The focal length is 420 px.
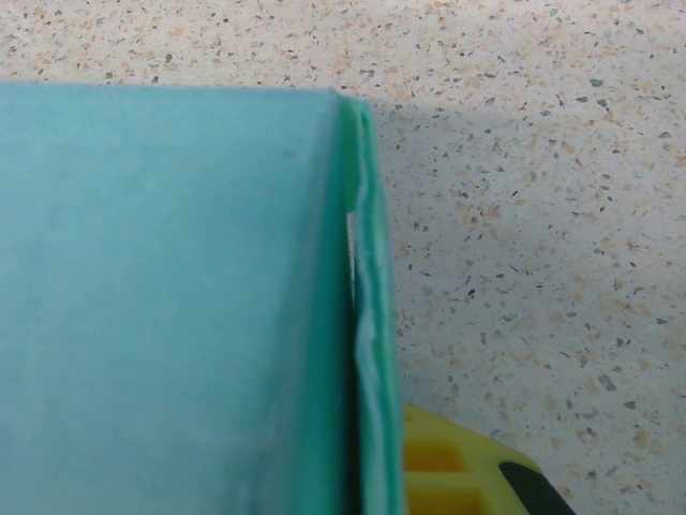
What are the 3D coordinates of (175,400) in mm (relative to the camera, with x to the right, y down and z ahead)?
(-36, 29, 88)

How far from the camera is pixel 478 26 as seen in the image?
165 millimetres

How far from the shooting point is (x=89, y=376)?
9.0cm

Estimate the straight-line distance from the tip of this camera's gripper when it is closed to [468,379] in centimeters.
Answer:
4.6

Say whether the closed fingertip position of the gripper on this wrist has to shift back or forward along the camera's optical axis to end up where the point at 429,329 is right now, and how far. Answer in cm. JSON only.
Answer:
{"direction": "forward", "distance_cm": 3.6}

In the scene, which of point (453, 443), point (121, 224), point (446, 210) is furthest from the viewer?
point (446, 210)

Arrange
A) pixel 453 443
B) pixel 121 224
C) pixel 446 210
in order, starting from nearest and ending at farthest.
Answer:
pixel 453 443 → pixel 121 224 → pixel 446 210

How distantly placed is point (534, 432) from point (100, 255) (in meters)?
0.127

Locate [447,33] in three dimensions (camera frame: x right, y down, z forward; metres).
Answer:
(0.041, -0.091, 0.166)

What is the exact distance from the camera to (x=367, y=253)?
135mm

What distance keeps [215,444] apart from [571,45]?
179mm

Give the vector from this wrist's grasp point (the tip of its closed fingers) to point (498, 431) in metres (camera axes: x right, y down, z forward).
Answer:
(0.042, 0.013, 0.025)

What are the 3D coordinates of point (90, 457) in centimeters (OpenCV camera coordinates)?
(-5.0, 3.9, 8.2)

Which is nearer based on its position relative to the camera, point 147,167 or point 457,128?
point 147,167

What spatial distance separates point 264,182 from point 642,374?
0.123 metres

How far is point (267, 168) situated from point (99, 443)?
0.084m

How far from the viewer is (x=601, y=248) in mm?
131

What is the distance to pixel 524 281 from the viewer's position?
0.131 metres

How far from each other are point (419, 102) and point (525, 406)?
11.0 cm

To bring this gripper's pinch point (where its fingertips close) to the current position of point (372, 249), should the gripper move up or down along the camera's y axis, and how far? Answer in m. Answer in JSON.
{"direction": "up", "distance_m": 0.039}

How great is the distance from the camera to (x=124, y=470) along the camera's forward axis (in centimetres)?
8.1

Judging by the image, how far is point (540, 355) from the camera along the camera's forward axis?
0.123m

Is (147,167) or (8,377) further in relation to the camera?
(147,167)

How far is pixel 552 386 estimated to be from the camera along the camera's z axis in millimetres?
120

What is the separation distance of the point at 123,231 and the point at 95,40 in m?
0.128

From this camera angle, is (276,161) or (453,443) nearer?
(453,443)

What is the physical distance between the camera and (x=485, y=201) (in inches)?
5.54
